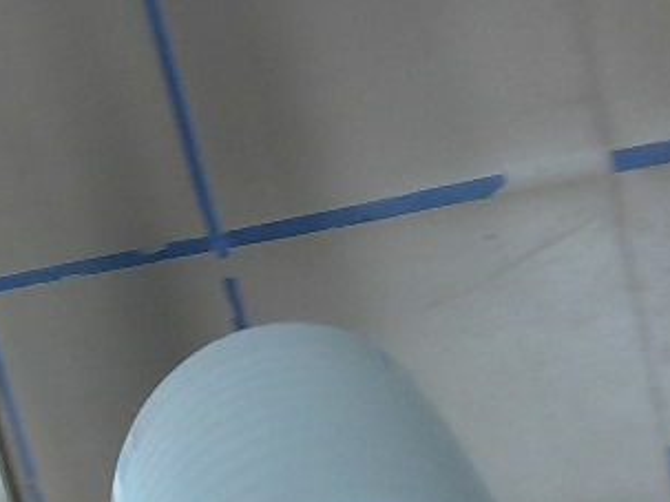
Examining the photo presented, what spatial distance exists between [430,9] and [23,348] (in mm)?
392

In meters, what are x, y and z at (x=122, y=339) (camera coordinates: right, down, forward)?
(-0.140, 0.058, 0.668)

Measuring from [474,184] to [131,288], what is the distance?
24.9cm

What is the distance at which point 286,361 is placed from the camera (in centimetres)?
17.5

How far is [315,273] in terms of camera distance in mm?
573

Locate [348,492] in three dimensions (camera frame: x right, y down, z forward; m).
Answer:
(0.002, 0.031, 0.133)

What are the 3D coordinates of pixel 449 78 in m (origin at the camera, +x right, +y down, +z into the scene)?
(0.055, -0.082, 0.505)

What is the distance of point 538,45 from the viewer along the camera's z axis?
1.574 feet

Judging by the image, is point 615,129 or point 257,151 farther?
point 257,151

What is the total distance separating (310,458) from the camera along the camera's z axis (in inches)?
5.58

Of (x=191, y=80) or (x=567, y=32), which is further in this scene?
(x=191, y=80)

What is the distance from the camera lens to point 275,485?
0.136m

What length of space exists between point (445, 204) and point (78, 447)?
1.142 feet

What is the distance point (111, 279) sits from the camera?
66.0 centimetres

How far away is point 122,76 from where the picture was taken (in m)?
0.615

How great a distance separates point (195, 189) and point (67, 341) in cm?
16.8

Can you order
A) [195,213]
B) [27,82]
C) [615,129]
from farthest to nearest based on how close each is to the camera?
1. [27,82]
2. [195,213]
3. [615,129]

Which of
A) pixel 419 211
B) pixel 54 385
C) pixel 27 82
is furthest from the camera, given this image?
pixel 54 385

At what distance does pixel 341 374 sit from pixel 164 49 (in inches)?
17.93

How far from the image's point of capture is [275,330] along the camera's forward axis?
0.190m

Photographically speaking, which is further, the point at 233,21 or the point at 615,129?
the point at 233,21

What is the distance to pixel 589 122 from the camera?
0.475 meters

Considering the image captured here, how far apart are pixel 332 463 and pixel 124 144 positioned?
0.512 meters
